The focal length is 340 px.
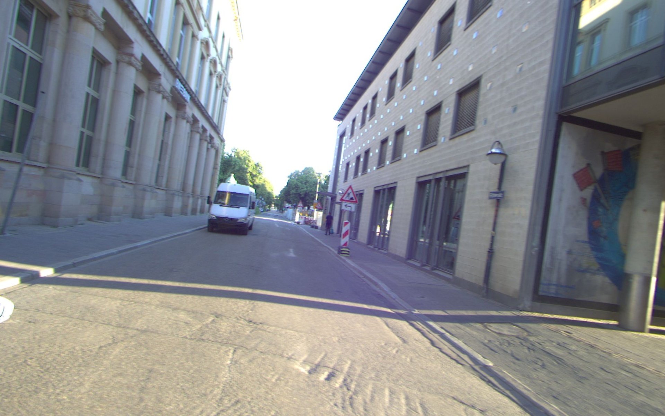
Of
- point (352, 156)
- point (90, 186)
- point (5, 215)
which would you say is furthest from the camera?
point (352, 156)

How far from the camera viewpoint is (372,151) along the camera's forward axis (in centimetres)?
2122

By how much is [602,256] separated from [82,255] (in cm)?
1125

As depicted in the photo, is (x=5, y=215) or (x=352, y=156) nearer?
(x=5, y=215)

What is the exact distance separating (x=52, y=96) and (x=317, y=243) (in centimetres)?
1371

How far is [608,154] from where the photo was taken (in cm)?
763

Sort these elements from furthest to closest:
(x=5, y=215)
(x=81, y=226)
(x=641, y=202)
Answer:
(x=81, y=226) → (x=5, y=215) → (x=641, y=202)

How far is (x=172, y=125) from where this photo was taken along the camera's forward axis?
1931 centimetres

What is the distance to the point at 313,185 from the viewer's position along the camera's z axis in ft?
262

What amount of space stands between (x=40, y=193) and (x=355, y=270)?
9108mm

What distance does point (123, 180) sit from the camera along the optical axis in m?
14.6

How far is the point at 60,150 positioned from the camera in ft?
31.0

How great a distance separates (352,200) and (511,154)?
7.31 meters

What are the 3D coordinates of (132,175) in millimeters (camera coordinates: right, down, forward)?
(-8871, -1767, 15014)

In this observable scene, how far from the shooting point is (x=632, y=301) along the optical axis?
23.3 feet

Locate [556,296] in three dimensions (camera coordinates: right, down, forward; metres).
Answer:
(4.87, 1.66, 7.48)

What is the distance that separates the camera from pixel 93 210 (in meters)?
11.9

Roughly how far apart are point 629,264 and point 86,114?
1582 cm

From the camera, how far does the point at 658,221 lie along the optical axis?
6.97 m

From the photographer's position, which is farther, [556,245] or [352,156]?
[352,156]

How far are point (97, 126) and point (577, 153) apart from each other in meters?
14.5

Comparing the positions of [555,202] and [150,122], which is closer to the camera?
[555,202]

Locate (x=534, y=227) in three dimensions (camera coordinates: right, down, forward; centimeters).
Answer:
(431, 21, 736)
